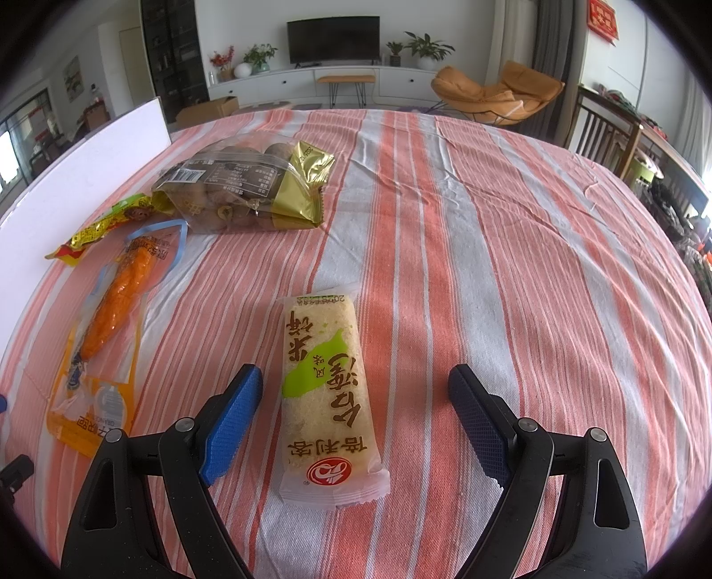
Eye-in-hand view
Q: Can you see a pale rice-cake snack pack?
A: Yep
